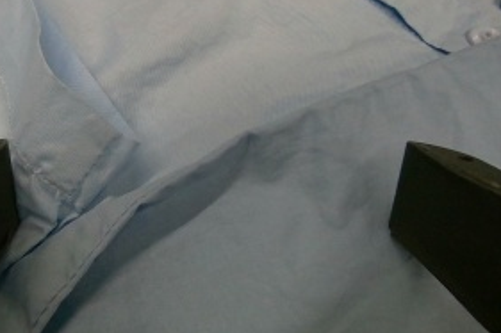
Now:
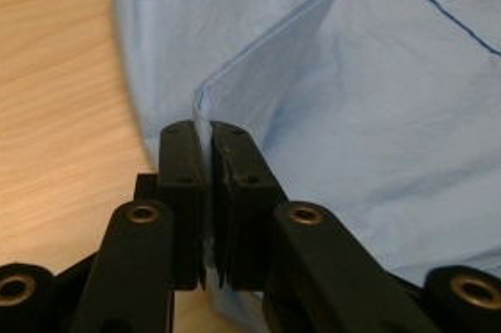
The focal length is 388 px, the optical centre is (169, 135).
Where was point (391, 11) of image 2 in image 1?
out of view
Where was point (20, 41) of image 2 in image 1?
out of view
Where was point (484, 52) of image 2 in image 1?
out of view
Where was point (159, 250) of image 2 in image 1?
on the gripper
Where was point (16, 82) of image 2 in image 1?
out of view
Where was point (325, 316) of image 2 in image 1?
on the gripper
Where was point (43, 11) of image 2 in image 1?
out of view
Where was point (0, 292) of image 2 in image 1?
on the gripper
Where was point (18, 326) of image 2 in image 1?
on the gripper
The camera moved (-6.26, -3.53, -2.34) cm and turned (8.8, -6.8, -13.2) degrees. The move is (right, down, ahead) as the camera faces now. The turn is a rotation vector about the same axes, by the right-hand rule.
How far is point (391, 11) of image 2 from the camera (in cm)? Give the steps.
In image 1: out of view, so can't triangulate
Depth ≈ 21.2 cm
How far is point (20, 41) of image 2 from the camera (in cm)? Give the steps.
In image 1: out of view, so can't triangulate
Depth ≈ 20.0 cm
